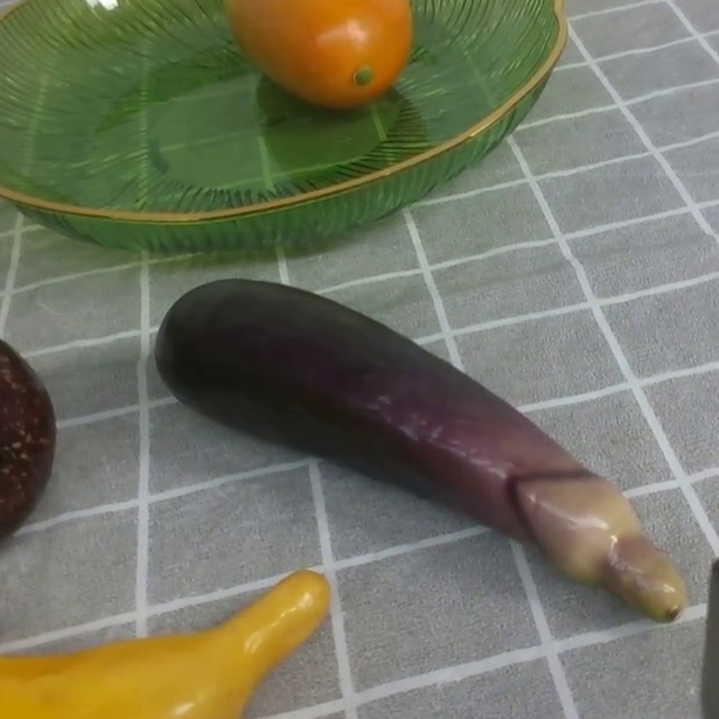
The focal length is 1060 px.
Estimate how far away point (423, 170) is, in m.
0.350
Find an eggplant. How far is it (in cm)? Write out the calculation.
Position in the image: (280, 362)
Endpoints: (410, 492), (464, 373)
Size in the image = √((464 − 410)² + (492 − 373)²) = 131 px
Real size ≈ 3.4 cm
Distance = focal length × real size ÷ size in the image = 1060 × 3.4 ÷ 131 = 27.5 cm
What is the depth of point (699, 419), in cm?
29.3
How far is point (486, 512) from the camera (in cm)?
25.5
